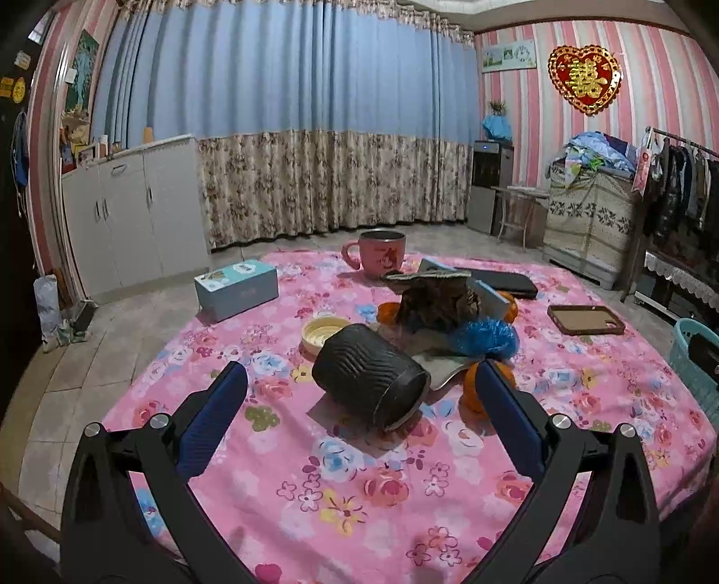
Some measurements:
Please report the distance between the lens and pixel (231, 119).
1: 0.94 m 2: 1.74 m 3: 0.50 m 4: 3.25 m
2
What's the distance to pixel (451, 407) from the camera position?
1: 0.10 m 2: 0.05 m 3: 0.22 m
3
pixel (388, 215) or pixel (188, 431) nearer to camera
1: pixel (388, 215) 2: pixel (188, 431)
2
checking depth order, pixel (126, 253) or pixel (529, 209) nearer the camera?
1: pixel (126, 253) 2: pixel (529, 209)
1
For this image, determine the depth of pixel (405, 137).
1: 3.70 m 2: 8.34 m 3: 2.47 m 4: 5.56 m
3
